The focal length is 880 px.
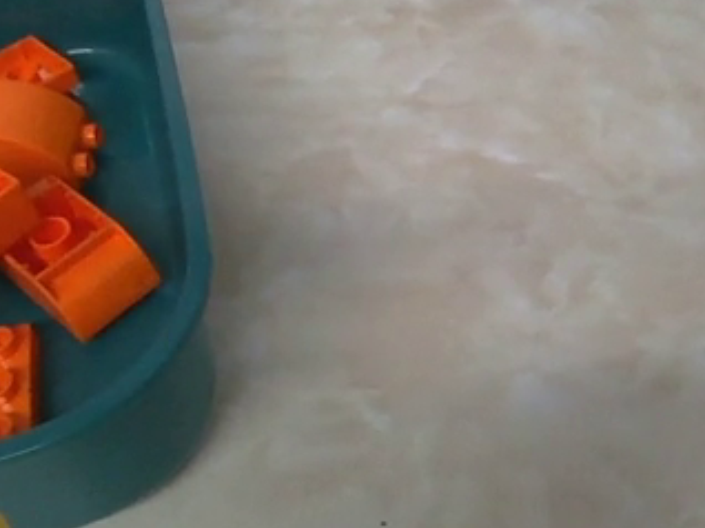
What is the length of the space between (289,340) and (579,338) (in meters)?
0.094

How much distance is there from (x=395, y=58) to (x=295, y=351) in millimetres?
154

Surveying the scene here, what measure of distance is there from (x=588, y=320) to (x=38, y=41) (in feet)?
0.828

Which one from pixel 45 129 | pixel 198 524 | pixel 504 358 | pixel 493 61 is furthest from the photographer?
pixel 493 61

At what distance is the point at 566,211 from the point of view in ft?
1.028

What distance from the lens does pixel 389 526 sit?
9.65 inches

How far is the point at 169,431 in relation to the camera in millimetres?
234

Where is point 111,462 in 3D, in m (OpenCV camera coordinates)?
(-0.058, 0.048, 0.221)

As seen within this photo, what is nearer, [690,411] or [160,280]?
[690,411]

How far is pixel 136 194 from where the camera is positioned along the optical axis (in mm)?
332

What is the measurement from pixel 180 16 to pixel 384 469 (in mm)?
249

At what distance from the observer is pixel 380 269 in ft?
0.998

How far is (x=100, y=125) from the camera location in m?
0.357

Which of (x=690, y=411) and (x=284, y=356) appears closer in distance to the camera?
(x=690, y=411)

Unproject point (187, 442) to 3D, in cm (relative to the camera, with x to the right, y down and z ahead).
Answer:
(-4.5, 4.9, 25.0)

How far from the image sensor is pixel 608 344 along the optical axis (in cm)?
27.5

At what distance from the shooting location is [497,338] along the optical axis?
281mm

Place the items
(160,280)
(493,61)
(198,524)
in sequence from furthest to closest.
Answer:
1. (493,61)
2. (160,280)
3. (198,524)

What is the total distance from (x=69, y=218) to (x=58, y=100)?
5.7 cm

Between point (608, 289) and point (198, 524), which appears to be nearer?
point (198, 524)

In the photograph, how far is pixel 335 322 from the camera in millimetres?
291

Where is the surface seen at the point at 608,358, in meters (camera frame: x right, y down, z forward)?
(0.082, 0.030, 0.272)

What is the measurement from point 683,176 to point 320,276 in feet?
0.467
